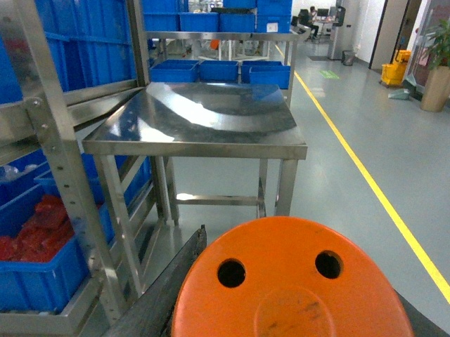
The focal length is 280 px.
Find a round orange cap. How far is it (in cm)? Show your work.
Location: (280, 301)
Endpoints: (186, 276), (384, 276)
Apparent span = 384 - 186 = 198 px
Physical span: about 4.9 cm
Distance from the camera = focal length * physical span / apparent span = 280 * 4.9 / 198 = 6.9 cm
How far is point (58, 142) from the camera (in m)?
0.60
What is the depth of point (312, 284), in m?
0.07
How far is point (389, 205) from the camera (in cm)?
182.8
